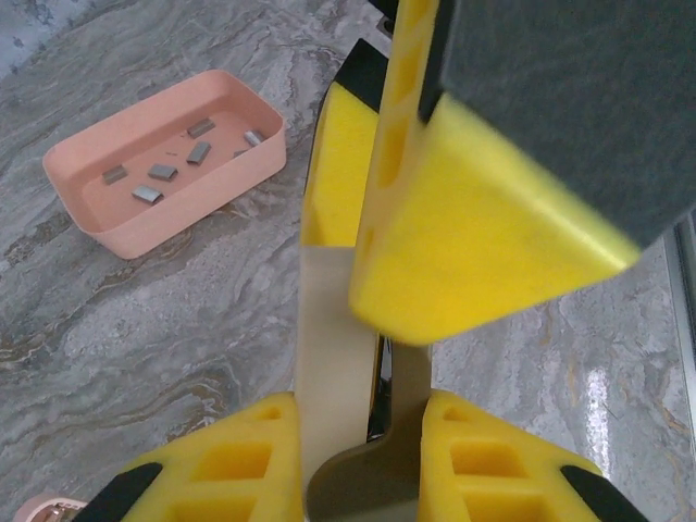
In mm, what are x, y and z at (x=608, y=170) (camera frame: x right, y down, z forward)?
(29, -11, 49)

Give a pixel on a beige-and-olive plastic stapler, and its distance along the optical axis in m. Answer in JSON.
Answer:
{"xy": [332, 327], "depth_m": 0.081}

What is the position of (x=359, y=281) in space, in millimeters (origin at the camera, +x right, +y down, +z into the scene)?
(1, 3, 68)

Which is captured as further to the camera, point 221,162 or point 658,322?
point 221,162

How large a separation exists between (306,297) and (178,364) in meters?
0.246

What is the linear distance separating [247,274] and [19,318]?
0.579 feet

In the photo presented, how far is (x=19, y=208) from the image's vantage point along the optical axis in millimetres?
388

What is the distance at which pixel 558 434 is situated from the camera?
249 mm

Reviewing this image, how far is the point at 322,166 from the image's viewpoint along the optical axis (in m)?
0.126

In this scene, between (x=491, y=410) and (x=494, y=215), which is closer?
(x=494, y=215)

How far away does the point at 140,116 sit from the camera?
39.6 centimetres

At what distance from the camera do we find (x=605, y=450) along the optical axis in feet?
0.795

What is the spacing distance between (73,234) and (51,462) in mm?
189

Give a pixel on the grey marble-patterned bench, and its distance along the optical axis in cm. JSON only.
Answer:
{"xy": [132, 327], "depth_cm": 31.0}

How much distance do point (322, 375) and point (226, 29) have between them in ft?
1.906

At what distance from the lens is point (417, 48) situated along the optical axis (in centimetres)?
6.3

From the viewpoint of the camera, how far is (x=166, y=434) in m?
0.266

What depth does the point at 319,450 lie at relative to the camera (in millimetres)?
67

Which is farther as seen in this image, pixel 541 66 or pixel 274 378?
pixel 274 378

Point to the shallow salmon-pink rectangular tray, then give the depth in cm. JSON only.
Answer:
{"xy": [208, 208], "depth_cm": 35.7}
